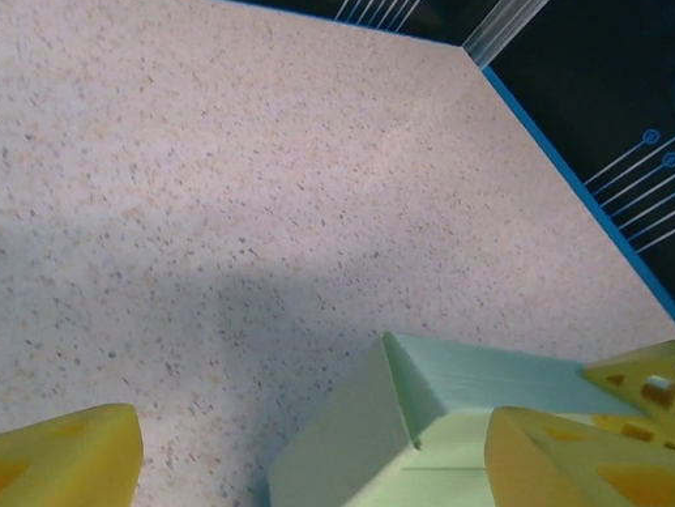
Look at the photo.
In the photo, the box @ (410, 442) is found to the right of the gripper.
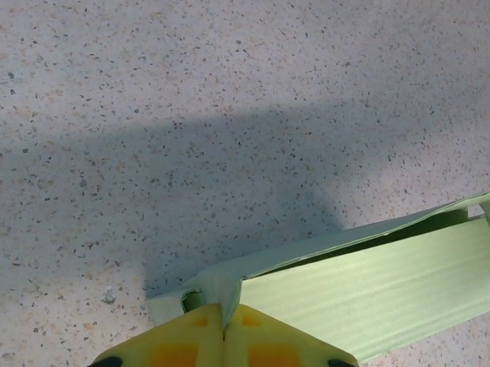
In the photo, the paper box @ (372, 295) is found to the right of the gripper.
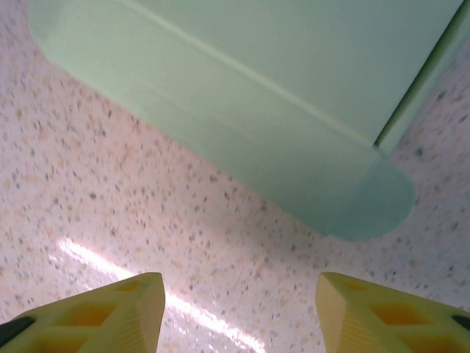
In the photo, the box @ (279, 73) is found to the right of the gripper.
